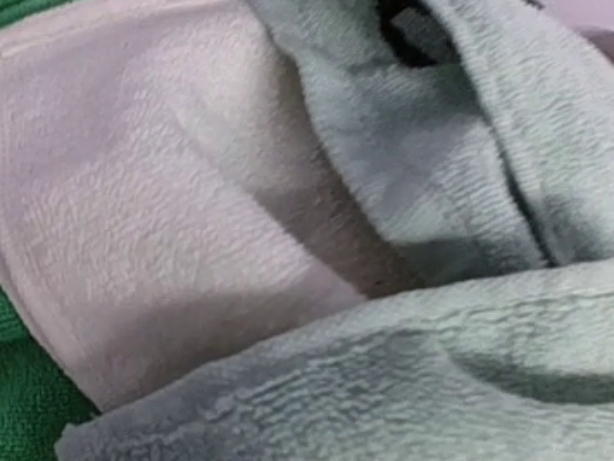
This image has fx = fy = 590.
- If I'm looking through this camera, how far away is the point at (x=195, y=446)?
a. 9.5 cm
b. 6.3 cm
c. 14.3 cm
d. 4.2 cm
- a
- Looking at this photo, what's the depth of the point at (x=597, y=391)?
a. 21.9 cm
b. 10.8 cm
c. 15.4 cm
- b
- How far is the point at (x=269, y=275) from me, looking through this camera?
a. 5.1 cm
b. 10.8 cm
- b
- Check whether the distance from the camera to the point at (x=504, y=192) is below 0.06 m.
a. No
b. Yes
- a
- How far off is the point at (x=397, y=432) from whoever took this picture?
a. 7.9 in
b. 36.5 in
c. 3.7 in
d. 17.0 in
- c
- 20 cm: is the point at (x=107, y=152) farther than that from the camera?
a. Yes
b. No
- b
